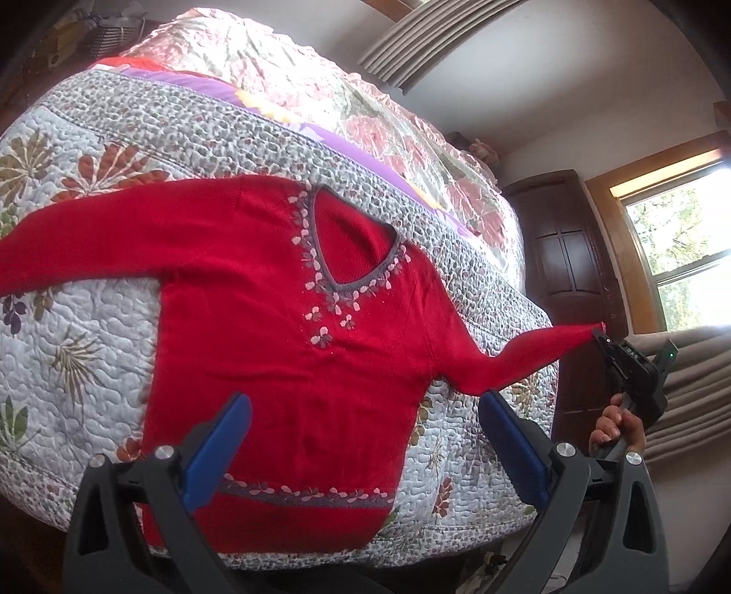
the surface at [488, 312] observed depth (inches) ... 24.9
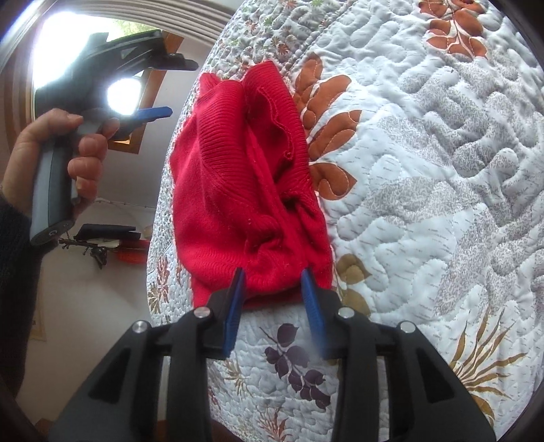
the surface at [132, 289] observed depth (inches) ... 79.5
